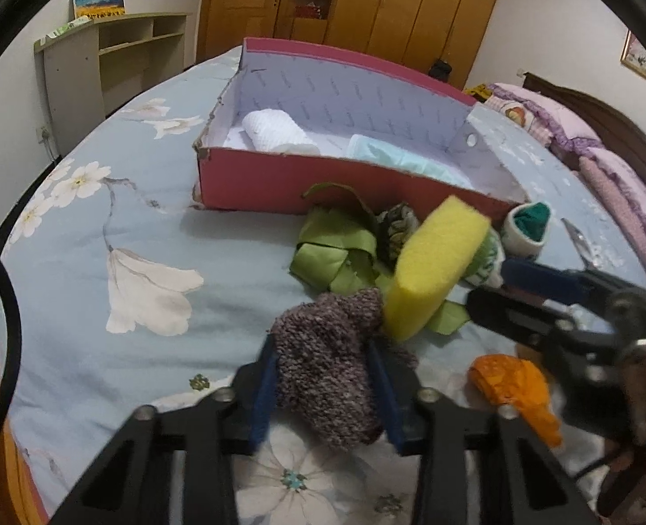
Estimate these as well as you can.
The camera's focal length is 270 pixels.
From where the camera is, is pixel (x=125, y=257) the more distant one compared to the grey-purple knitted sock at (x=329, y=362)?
Yep
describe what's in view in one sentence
A gripper's black and blue jaws are around a fuzzy grey-purple cloth item on a floral bed, with an open box and assorted soft items nearby.
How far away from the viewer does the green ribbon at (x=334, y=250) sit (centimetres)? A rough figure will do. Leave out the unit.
15
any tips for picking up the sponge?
Grip it gently across its narrow sides.
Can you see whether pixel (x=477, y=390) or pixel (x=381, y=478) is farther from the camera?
pixel (x=477, y=390)
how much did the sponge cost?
Can't tell from a photo.
